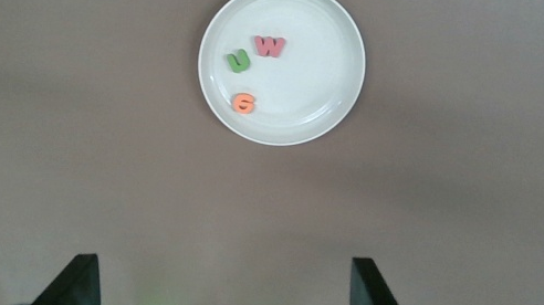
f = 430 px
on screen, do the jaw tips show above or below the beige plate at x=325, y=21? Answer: below
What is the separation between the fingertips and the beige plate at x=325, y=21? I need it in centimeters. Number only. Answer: 39.2
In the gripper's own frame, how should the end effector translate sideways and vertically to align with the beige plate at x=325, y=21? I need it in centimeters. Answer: right 9.5, up 12.5
